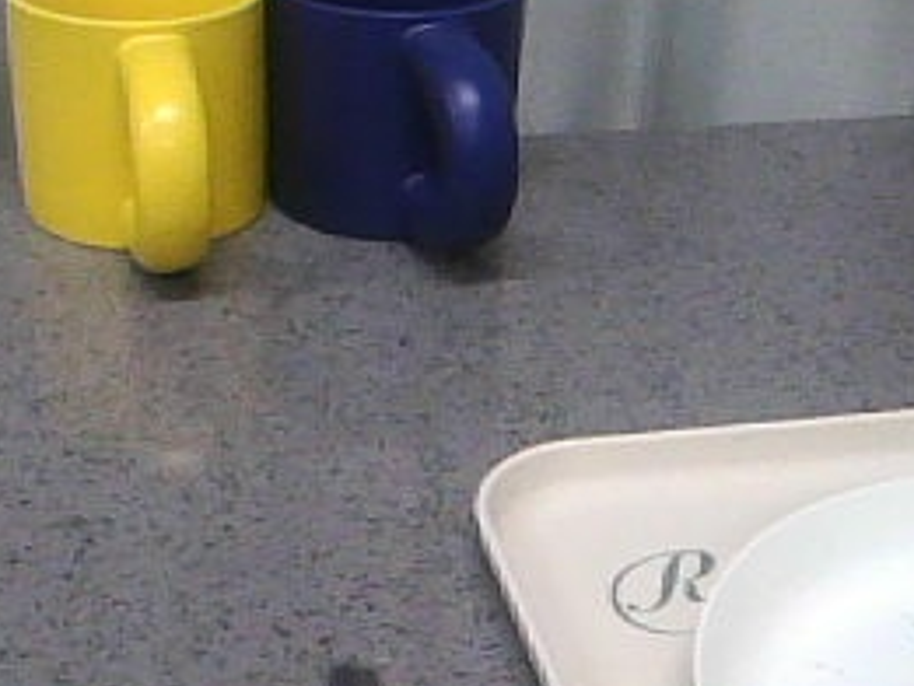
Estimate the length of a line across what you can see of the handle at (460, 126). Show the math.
Actual size ≈ 7.1 cm
Opposite edges: (459, 25), (463, 249)
Size in the image = √((463 - 459)² + (249 - 25)²) = 224 px
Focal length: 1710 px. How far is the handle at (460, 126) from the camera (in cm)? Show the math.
Depth = focal length · actual size / size in the image = 1710 · 7.1 / 224 = 54.2 cm
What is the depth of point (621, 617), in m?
0.410
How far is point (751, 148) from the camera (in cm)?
66.2
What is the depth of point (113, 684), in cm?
39.0
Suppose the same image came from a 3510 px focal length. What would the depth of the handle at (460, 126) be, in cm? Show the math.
Depth = focal length · actual size / size in the image = 3510 · 7.1 / 224 = 111.3 cm
